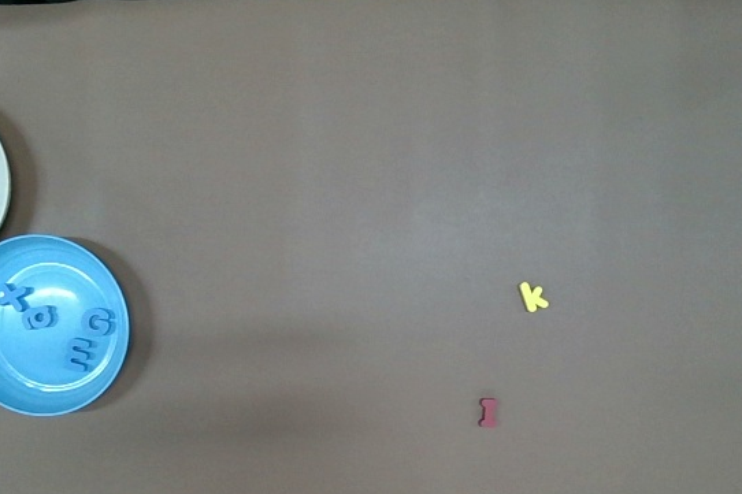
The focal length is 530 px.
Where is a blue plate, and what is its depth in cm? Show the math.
Pixel: (40, 325)
Edge pixels: (39, 236), (39, 415)
Apparent span = 415 - 236 = 179 px
Real span: about 19.7 cm
Distance = focal length * real span / apparent span = 530 * 19.7 / 179 = 58.3 cm
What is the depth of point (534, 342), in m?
0.578
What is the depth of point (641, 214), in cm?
56.5
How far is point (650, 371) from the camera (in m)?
0.575
